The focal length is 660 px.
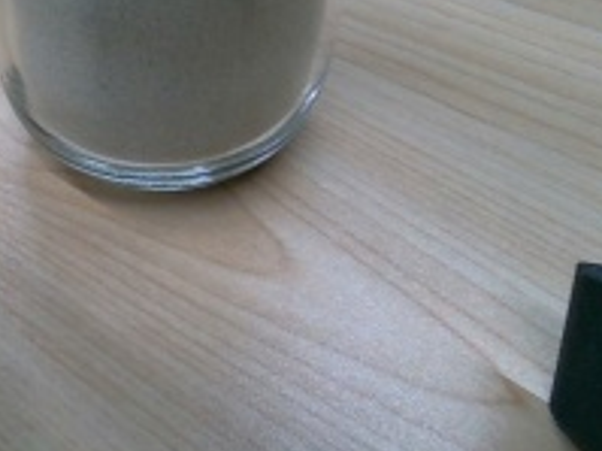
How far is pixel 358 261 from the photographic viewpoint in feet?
0.390

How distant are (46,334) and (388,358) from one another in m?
0.054

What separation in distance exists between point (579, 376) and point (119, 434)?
0.061 meters

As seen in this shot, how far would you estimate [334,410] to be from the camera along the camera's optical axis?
0.329 ft

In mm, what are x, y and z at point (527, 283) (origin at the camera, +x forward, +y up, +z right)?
(122, -10, 38)

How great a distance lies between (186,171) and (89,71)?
27 millimetres

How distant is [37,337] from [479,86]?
0.360 ft

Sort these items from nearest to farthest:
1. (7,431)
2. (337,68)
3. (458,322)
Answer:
1. (7,431)
2. (458,322)
3. (337,68)

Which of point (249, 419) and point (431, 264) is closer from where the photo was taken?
point (249, 419)

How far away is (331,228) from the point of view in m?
0.122

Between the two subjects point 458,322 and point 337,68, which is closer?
point 458,322

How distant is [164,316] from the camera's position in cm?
10.5

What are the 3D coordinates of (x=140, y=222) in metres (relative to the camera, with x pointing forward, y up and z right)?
(0.116, 0.001, -0.029)

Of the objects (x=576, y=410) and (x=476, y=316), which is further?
(x=476, y=316)

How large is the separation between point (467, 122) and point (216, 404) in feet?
0.274

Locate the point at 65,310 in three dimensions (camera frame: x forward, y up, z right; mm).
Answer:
(102, -14, -38)

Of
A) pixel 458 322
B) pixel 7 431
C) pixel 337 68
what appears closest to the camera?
pixel 7 431

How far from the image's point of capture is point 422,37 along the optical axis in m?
0.165

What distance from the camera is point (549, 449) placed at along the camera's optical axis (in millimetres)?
103

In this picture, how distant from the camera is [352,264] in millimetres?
118

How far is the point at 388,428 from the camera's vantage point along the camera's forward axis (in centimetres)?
10.0

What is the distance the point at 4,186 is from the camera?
116 mm

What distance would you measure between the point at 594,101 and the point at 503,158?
3.2 cm
